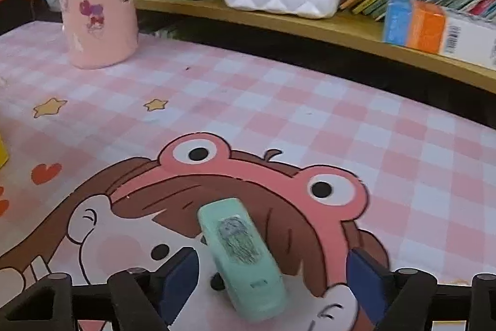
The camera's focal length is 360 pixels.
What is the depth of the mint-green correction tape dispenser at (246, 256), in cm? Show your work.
Physical span ~ 2.2 cm
Opposite edges: (218, 270), (267, 248)
Span in the image = sqrt((267 - 218)**2 + (270 - 248)**2) = 54 px
Depth = focal length * physical span / span in the image = 360 * 2.2 / 54 = 14.7 cm
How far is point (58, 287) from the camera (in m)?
0.08
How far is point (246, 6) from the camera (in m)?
0.37
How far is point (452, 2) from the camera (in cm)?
32.3
